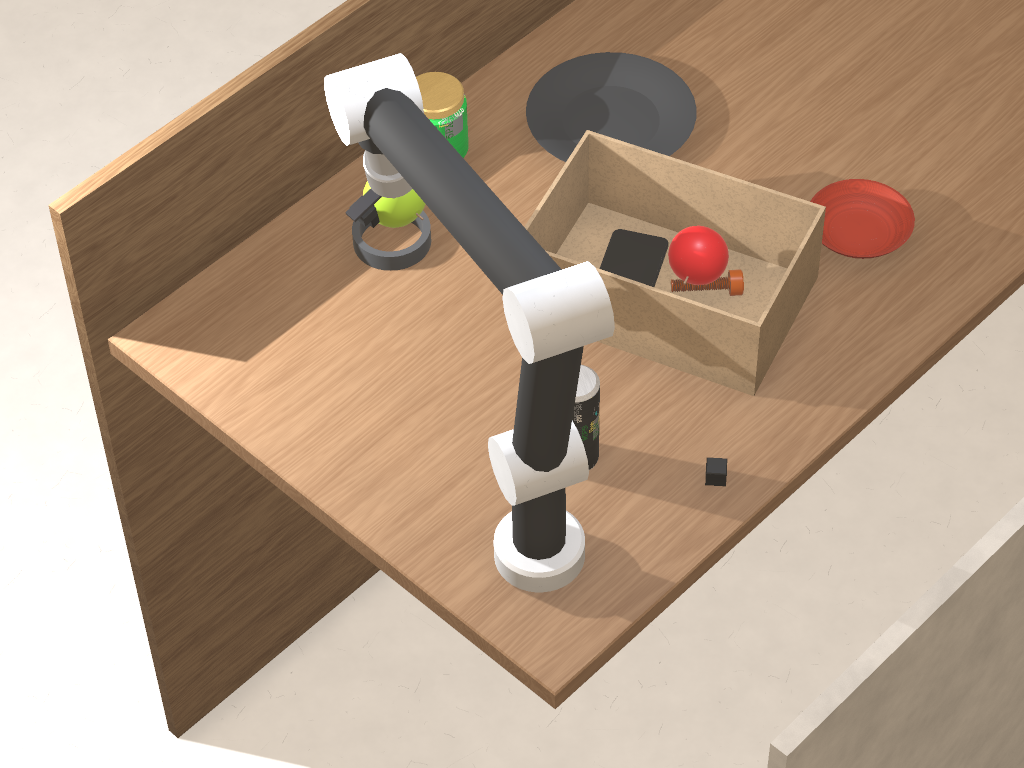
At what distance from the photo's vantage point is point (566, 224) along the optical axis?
3.000m

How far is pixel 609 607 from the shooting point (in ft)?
8.786

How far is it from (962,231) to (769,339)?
0.336m

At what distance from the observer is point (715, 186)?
293.2 cm

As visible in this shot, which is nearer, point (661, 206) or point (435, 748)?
point (661, 206)

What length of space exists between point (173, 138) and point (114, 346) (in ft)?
0.842

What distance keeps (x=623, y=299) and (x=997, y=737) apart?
0.648 metres

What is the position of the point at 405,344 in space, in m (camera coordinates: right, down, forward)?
(-0.123, -0.046, 2.918)

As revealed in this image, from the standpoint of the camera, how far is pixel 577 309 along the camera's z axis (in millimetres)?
2305

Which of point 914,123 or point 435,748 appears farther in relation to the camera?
point 435,748

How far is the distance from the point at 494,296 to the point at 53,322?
1388mm

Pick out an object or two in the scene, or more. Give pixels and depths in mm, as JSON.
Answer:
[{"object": "bolt", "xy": [721, 283], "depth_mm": 2940}, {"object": "block", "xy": [716, 471], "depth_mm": 2763}]

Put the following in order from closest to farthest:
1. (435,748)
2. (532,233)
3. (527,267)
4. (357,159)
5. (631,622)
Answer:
(527,267) < (631,622) < (532,233) < (357,159) < (435,748)

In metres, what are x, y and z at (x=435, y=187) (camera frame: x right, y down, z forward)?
(-0.074, -0.191, 2.452)

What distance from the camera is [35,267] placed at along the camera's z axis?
422.0 centimetres

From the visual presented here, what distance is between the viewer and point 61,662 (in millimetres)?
3715

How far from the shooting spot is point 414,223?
3.037 metres

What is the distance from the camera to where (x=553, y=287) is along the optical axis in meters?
2.310
